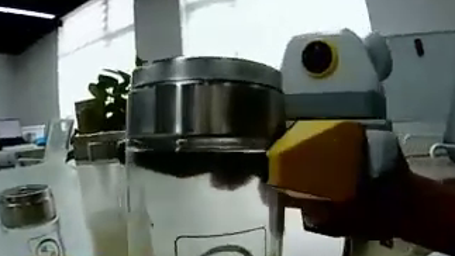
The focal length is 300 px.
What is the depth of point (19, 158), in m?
2.511
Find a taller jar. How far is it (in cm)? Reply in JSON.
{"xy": [203, 114], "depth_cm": 8.0}
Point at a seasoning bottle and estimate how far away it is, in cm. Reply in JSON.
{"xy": [27, 215], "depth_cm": 16.4}
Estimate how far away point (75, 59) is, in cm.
375.0
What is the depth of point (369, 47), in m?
0.175
